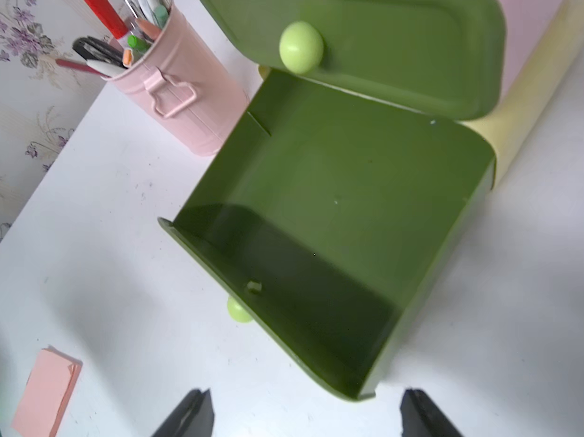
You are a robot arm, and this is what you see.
How far are the pincers' tips from the round knob at pixel column 301, row 37? Round it. Answer in a sentence. From the end effector fingertips to the round knob at pixel column 301, row 37 it is 16 cm.
